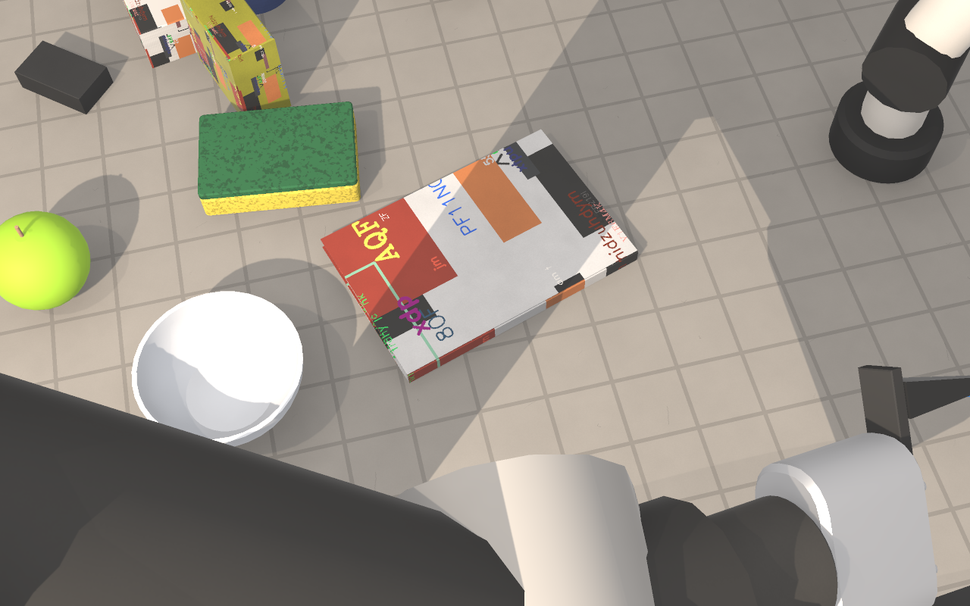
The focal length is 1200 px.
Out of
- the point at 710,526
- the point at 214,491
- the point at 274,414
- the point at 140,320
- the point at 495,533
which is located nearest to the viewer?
the point at 214,491

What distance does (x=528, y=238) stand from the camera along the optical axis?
31.96 inches

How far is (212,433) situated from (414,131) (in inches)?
10.53

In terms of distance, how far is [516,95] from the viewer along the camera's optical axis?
0.89 metres

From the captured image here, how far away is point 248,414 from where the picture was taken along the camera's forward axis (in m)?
0.76

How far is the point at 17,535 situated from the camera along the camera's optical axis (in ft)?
0.96

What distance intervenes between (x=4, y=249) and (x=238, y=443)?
0.20 metres

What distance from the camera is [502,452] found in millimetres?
747

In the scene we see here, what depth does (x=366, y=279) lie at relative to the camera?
79.8 centimetres

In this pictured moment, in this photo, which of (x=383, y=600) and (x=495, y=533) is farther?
(x=495, y=533)

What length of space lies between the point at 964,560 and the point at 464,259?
0.36 m

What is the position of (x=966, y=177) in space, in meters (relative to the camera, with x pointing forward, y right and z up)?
(0.843, 0.337, 0.088)

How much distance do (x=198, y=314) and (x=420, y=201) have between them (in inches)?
6.71

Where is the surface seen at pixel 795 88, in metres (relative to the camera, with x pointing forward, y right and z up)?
(0.885, 0.228, 0.158)

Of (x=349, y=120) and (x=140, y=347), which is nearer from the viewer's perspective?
(x=140, y=347)

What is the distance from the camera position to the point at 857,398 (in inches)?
29.92

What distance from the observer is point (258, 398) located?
30.07 inches

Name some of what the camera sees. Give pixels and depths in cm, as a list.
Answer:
- book (477, 253): 80.7 cm
- bowl (219, 367): 77.6 cm
